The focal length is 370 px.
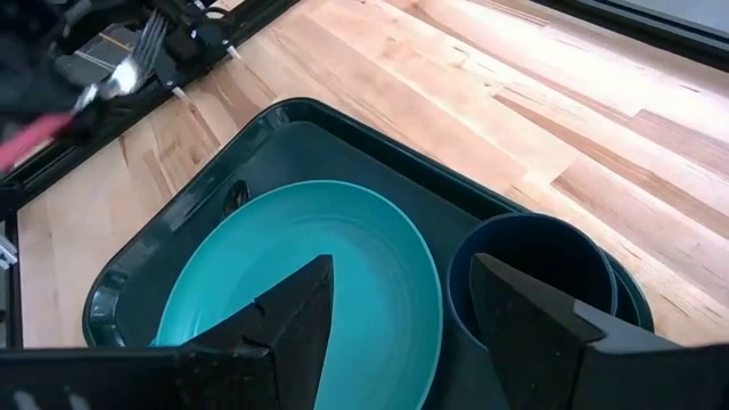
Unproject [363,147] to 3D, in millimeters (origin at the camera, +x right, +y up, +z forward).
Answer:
(-9, 64, 400)

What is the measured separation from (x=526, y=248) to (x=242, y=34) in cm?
56.4

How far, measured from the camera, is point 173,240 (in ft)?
1.379

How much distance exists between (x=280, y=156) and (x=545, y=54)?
316mm

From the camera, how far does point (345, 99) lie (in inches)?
17.92

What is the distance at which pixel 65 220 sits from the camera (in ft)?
1.665

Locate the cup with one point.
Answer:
(530,268)

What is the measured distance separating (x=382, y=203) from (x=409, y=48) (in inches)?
9.70

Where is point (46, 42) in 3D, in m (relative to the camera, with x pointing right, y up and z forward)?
(-0.239, 0.120, 0.268)

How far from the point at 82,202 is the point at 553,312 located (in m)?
0.629

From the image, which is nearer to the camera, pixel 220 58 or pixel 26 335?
pixel 26 335

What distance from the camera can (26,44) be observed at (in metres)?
0.262

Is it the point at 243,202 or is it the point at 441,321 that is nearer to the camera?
the point at 441,321

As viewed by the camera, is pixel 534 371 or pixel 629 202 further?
pixel 629 202

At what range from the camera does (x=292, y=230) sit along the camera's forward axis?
362 millimetres

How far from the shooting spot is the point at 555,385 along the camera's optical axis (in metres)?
0.066

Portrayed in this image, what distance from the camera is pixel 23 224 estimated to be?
531mm

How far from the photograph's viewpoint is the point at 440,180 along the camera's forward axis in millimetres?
343
